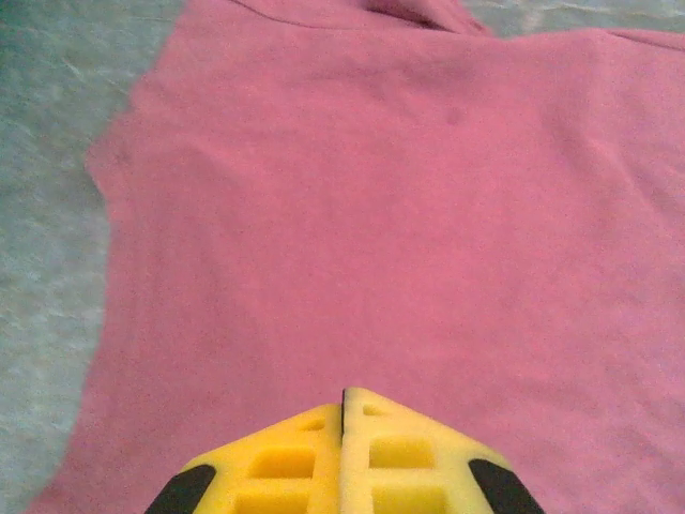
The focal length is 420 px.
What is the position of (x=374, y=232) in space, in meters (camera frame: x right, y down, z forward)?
(0.021, -0.014, 0.241)

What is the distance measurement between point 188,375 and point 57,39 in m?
0.200

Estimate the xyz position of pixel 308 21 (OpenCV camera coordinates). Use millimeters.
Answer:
(-18, -146, 259)

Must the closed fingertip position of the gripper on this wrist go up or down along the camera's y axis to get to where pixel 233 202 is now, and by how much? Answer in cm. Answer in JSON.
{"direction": "up", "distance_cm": 6.5}

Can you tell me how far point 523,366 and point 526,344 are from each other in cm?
1.3

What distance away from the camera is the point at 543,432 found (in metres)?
0.235

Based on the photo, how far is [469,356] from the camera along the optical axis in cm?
23.7

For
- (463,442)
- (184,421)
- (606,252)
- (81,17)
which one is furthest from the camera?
(606,252)

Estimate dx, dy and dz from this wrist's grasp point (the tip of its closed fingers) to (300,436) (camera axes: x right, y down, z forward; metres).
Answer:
(-0.008, -0.004, -0.021)

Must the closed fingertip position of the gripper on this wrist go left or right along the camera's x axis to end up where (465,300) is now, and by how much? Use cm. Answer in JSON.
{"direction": "right", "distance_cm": 7.2}

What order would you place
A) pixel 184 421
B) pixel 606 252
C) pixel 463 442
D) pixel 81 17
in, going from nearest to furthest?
pixel 463 442
pixel 184 421
pixel 81 17
pixel 606 252

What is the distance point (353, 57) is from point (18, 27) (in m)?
0.188

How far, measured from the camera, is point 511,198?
0.259 m

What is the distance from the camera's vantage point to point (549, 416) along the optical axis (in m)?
0.237

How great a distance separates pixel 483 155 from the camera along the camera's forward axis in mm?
261

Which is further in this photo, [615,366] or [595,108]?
[595,108]

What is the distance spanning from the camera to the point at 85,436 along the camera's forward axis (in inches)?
7.85

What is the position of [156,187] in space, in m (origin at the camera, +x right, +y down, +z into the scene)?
(-0.097, -0.038, 0.226)

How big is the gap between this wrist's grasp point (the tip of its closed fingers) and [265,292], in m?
0.139

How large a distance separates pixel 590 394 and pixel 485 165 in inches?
5.87

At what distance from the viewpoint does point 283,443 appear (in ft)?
0.234

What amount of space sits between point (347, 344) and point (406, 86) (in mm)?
162

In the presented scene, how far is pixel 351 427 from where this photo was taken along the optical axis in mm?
75

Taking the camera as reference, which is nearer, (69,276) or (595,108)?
(69,276)

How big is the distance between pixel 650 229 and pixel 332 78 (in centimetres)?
22.6

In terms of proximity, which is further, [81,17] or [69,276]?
[81,17]

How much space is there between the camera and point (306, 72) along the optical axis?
253mm
